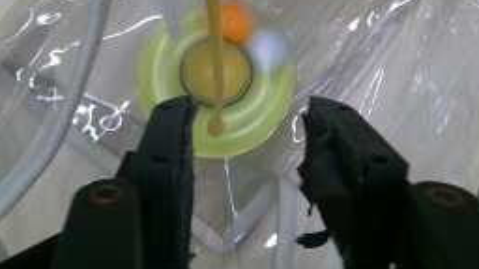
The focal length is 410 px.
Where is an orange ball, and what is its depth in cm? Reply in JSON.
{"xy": [236, 21], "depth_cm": 21.8}
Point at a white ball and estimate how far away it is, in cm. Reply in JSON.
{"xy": [270, 47], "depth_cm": 22.0}
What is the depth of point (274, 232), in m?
0.27
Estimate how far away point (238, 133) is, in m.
0.22
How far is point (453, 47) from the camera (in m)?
0.27
